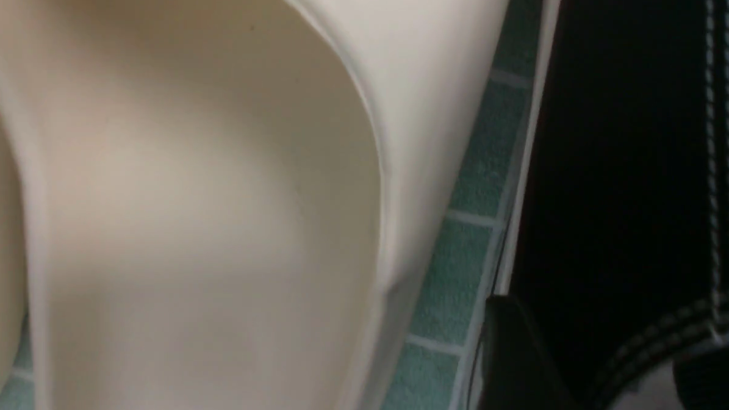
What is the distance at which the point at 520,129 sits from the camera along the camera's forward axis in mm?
154

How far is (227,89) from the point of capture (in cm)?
15.6

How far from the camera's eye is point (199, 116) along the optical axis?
15.8 centimetres

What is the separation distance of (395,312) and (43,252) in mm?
105

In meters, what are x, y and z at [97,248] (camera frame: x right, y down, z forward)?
(-0.078, 0.013, 0.166)

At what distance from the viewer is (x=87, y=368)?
17.4 centimetres

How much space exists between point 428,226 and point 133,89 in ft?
0.30

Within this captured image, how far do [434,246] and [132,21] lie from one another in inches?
4.04

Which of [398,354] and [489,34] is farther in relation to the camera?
[398,354]

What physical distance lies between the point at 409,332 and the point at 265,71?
0.286 ft

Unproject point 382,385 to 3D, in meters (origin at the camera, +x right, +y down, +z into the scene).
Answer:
(0.006, 0.056, 0.170)

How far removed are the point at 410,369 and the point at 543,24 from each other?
0.11 meters

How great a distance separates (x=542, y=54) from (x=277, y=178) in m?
0.08

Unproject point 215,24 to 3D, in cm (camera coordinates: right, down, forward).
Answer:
(-4.0, -4.8, 15.0)

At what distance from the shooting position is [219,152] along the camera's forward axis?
15.9cm

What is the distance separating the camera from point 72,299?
170mm

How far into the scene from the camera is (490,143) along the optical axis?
156 millimetres

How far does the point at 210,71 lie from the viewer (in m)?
0.15

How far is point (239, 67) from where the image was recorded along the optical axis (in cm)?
15.4
